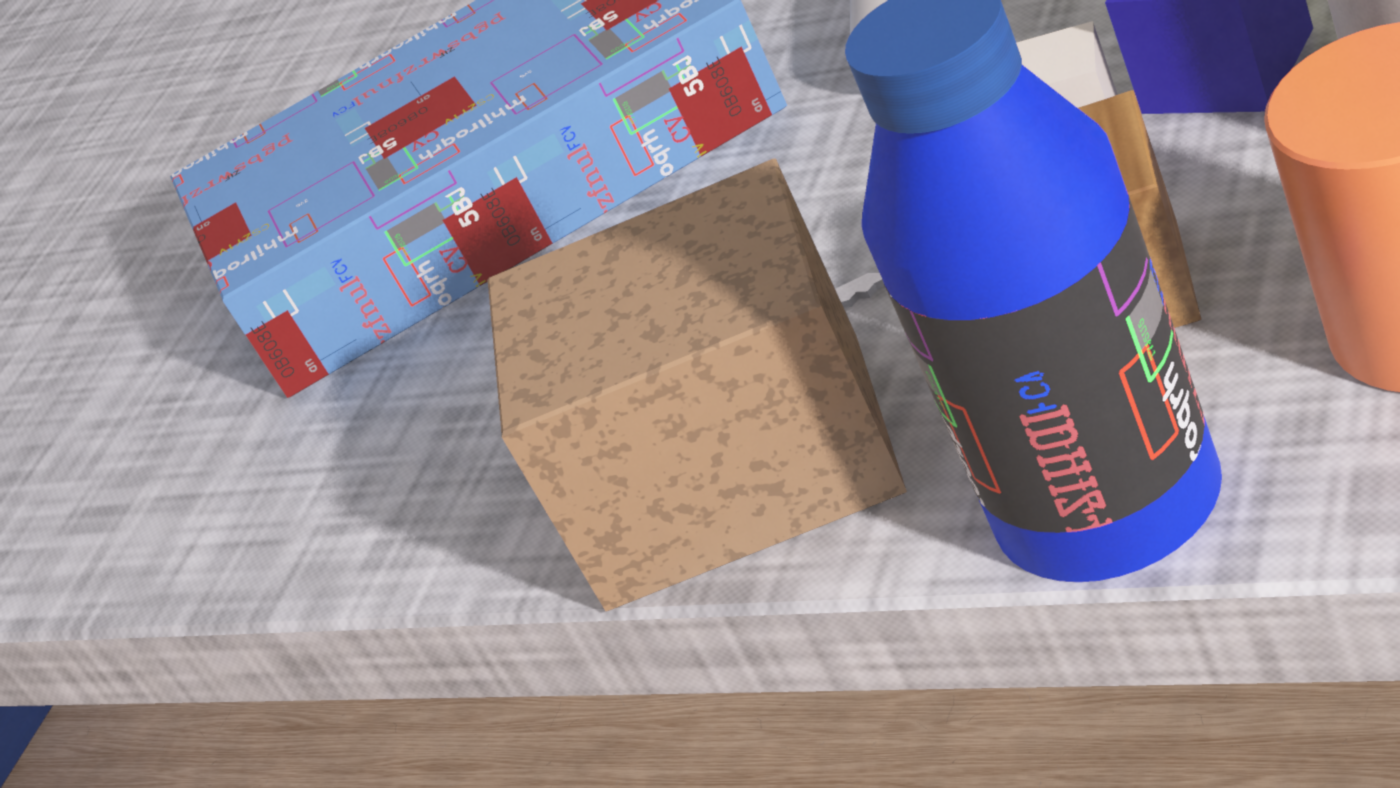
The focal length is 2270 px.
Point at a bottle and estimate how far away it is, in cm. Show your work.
Location: (1028, 296)
Edge pixels: (902, 324), (1143, 238)
Size in pixels = sqrt((1143 - 902)**2 + (324 - 238)**2) = 256 px
Real size ~ 4.9 cm
Depth = focal length * real size / size in pixels = 2270 * 4.9 / 256 = 43.4 cm
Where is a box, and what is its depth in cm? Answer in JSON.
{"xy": [460, 163], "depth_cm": 62.9}
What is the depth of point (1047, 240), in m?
0.42
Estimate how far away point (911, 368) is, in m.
0.54
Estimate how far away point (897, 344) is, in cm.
55.4
